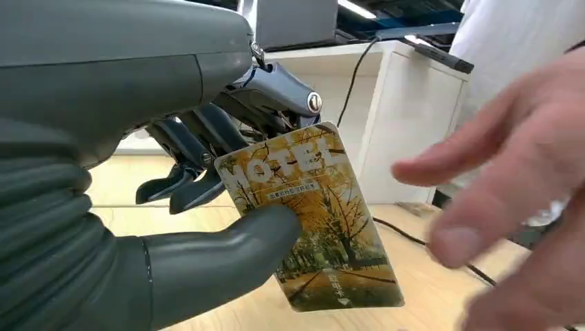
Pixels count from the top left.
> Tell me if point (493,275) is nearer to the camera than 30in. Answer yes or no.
yes
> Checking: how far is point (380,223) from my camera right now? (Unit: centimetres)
It's 40.6cm away.
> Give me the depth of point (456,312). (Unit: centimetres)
Roughly 23.9cm from the viewpoint.
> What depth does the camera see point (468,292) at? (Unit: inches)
It's about 10.8in away.
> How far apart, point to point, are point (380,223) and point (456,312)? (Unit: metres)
0.171m or so.
